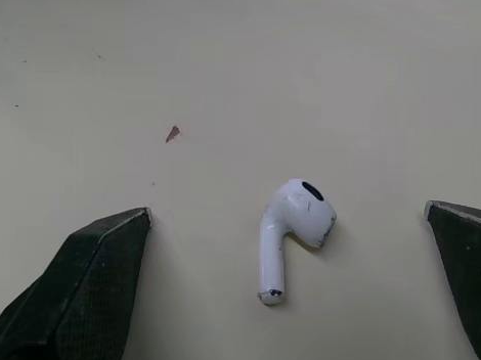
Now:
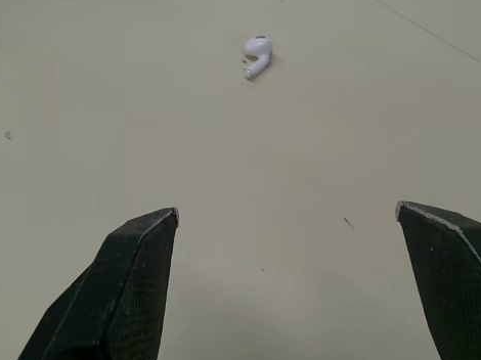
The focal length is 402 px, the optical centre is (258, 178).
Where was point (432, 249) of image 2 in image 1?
on the gripper
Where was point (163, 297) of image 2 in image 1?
on the gripper
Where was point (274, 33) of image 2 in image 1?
out of view
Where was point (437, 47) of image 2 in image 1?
out of view
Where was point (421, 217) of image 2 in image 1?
on the gripper
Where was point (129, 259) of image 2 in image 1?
on the gripper
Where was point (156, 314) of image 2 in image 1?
on the gripper
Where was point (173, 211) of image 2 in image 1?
on the gripper
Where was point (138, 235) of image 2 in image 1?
on the gripper
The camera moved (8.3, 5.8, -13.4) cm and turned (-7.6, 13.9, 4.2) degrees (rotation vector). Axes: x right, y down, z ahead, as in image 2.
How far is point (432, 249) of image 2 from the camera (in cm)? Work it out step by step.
In image 1: it moves with the camera, so can't triangulate
Estimated depth ≈ 8.5 cm
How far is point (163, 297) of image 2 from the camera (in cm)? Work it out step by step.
In image 1: it moves with the camera, so can't triangulate
Estimated depth ≈ 8.8 cm
